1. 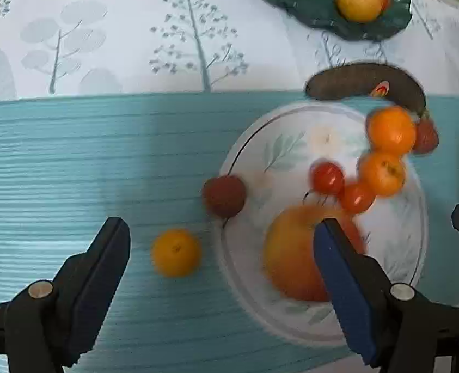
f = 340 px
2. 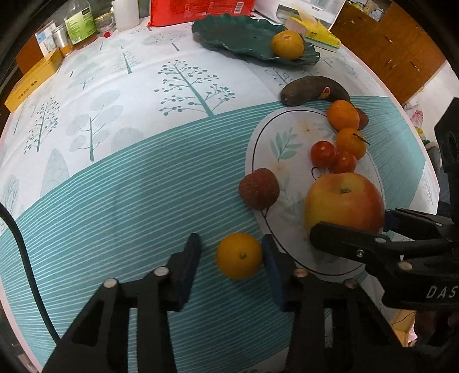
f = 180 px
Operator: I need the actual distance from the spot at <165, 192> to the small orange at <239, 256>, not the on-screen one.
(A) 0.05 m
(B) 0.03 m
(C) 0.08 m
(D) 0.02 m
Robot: C
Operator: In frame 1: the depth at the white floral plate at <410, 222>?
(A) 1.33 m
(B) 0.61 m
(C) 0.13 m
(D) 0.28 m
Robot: D
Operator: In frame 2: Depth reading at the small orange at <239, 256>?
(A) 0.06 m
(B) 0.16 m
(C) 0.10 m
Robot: C
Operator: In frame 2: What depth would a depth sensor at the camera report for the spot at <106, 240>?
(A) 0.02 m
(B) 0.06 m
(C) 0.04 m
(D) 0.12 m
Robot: D
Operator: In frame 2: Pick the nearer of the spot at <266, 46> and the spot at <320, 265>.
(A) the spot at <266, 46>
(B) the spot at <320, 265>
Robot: B
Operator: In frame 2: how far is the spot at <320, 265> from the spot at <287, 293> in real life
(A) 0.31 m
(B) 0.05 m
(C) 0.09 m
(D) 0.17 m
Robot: C
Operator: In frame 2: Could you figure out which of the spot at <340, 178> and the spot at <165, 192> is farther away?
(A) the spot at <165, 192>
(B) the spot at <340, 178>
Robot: A
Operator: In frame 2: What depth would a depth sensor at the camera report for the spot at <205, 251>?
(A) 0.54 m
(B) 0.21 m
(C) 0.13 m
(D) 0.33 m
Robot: C
